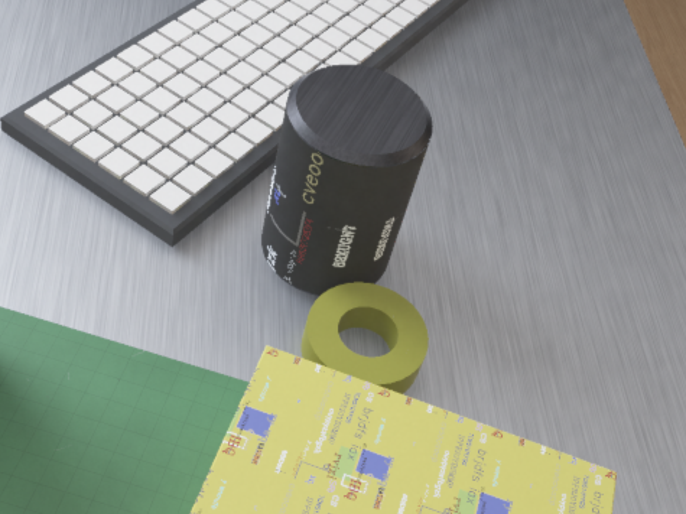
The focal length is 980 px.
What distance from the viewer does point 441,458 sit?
422 mm

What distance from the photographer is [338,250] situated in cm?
50.6

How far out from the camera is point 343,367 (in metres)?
0.490

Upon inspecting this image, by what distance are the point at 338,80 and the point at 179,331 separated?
0.501ft

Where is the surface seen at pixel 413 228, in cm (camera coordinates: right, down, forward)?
(4.3, -1.7, 58.7)

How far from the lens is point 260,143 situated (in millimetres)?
589

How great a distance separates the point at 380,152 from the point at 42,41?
0.944 feet

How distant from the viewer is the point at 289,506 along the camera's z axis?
396mm

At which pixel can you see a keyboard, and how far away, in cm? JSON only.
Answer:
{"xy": [244, 52], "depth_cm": 63.7}

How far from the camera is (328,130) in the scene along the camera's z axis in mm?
465

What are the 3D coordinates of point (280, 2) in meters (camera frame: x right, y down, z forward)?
(-0.043, -0.179, 0.681)

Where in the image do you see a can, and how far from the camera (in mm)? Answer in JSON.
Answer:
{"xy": [343, 176], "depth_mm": 466}

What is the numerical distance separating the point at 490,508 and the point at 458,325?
0.150 meters

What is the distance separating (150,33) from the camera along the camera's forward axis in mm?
637

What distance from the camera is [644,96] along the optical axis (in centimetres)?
71.8
